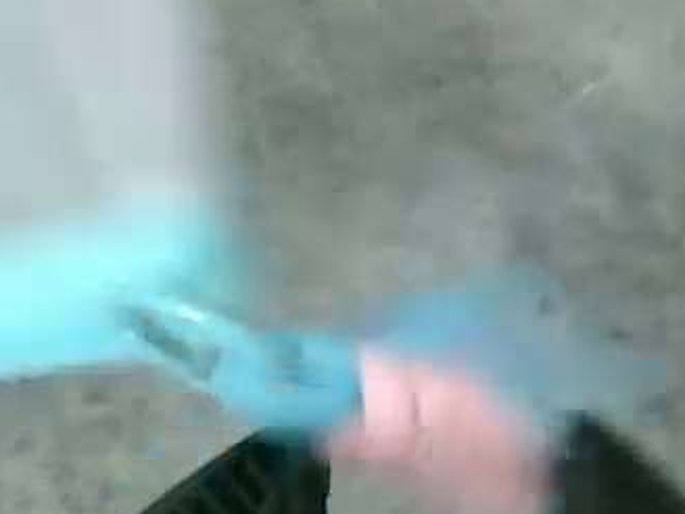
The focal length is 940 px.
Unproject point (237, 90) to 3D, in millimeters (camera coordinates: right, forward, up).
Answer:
(-26, 243, 42)

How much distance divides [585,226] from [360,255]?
0.060 m

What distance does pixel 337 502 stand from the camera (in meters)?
0.248

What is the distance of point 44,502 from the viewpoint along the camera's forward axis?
0.247 m

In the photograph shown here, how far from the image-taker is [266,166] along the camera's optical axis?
0.800 feet

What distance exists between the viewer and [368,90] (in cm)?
24.4

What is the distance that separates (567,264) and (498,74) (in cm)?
5.3

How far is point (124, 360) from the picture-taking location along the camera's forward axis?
0.801ft

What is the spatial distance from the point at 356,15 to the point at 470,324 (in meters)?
0.085

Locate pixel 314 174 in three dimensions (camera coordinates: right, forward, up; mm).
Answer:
(-7, 244, 21)

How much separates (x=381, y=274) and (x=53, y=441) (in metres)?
0.094

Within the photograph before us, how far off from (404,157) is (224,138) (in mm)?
46

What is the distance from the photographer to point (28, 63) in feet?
0.792

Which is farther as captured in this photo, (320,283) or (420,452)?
(320,283)

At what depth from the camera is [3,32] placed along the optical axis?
0.241m

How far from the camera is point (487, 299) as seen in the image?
24.6cm

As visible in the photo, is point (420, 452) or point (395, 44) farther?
point (395, 44)

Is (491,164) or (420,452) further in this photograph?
(491,164)

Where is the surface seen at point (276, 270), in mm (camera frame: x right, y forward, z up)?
(-17, 245, -4)

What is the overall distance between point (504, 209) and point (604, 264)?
31mm

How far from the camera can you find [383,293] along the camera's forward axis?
24.6 centimetres
